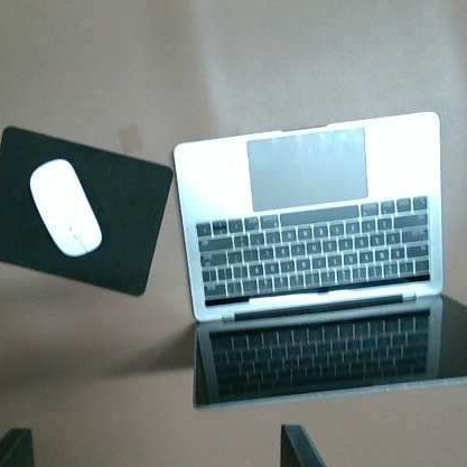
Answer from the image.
Left or right of the gripper: the silver-grey laptop near [318, 218]?
My answer: right.

Suppose you drive the end effector forward by 30 inches. Would you still come up short of the silver-grey laptop near [318, 218]? Reply YES or NO.
NO

